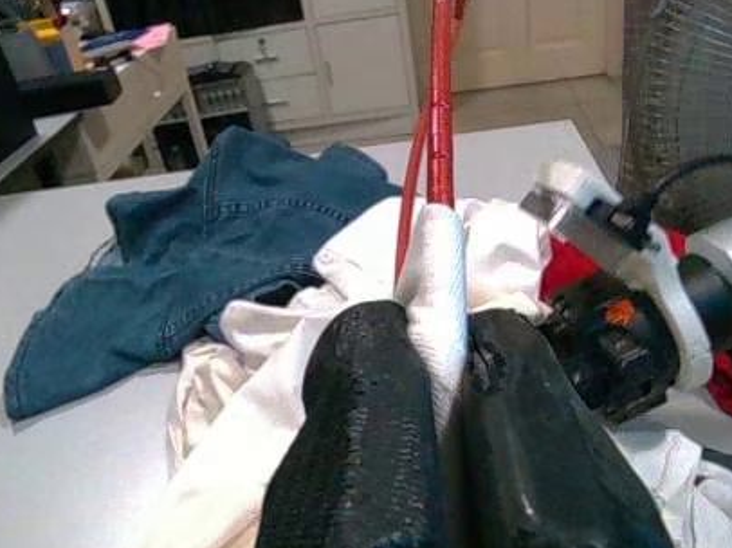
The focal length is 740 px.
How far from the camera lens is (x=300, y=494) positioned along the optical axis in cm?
6.2

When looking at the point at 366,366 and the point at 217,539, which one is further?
the point at 217,539

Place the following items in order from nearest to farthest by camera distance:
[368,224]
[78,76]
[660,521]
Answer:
[660,521] → [368,224] → [78,76]

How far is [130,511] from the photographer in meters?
0.421

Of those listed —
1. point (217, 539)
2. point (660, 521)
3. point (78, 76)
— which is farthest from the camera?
point (78, 76)

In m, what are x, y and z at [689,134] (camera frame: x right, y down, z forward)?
(0.251, -0.108, 0.563)

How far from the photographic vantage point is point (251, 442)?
0.341 meters

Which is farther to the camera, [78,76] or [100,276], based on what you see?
[78,76]

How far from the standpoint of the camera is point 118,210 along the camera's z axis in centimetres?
66.6

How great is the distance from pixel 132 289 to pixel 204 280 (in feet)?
0.264

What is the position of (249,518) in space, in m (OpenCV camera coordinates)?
(-0.051, 0.106, 0.314)

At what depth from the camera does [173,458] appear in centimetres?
45.0

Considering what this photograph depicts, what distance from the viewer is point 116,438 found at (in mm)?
476

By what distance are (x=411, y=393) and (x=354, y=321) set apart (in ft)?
0.063

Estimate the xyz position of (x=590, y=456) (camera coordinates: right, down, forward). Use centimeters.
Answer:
(2.0, 1.7, 6.5)

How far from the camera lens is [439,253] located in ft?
0.291

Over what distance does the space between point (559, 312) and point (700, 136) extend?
294 millimetres

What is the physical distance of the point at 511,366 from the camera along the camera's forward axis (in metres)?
0.078

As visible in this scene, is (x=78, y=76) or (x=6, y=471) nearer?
(x=6, y=471)

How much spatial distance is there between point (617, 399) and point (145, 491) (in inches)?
11.01

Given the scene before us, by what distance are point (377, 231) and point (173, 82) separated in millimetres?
1163

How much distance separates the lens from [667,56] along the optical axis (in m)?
0.557

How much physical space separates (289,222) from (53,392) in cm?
21.8
